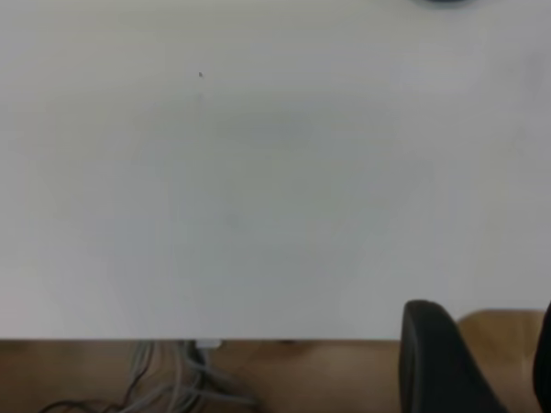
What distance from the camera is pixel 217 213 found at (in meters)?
0.476

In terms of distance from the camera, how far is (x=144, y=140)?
0.497 metres

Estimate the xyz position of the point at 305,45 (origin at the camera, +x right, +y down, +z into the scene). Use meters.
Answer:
(0.028, -0.148, 0.518)

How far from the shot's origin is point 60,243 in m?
0.474

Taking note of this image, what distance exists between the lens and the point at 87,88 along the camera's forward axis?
1.682 ft

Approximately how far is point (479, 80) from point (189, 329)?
33.2cm

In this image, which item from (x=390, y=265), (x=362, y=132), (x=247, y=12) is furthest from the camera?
(x=247, y=12)

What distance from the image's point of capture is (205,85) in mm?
510

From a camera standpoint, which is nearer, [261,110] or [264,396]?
[261,110]

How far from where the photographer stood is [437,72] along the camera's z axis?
50.6 centimetres

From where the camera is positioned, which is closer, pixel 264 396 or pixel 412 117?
pixel 412 117

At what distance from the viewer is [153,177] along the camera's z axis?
1.598 ft

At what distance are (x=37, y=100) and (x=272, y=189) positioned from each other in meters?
0.228

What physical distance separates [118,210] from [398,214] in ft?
0.776

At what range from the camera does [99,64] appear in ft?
1.702

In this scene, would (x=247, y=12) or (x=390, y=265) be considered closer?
(x=390, y=265)

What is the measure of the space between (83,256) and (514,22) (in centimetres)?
43.5

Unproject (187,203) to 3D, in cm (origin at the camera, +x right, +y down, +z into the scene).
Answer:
(-7.5, -0.2, 47.9)

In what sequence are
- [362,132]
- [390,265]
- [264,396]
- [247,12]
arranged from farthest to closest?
1. [264,396]
2. [247,12]
3. [362,132]
4. [390,265]

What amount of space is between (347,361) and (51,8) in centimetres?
72.8

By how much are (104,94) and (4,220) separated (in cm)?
13.9

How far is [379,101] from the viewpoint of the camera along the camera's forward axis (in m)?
0.500

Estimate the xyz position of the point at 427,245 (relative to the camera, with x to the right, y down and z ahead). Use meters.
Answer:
(0.125, 0.032, 0.462)
